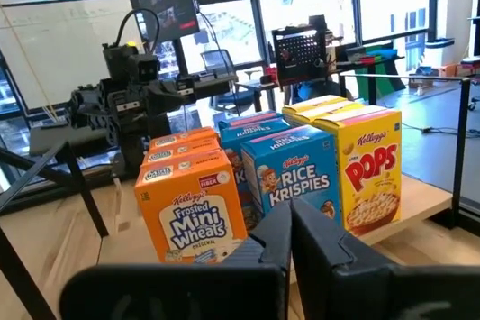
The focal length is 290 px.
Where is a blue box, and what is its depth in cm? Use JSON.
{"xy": [290, 165], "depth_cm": 23.9}
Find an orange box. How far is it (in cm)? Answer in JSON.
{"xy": [174, 151], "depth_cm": 27.1}
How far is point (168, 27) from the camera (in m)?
1.24
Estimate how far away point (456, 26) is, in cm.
470.4
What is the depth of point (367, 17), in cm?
443.6
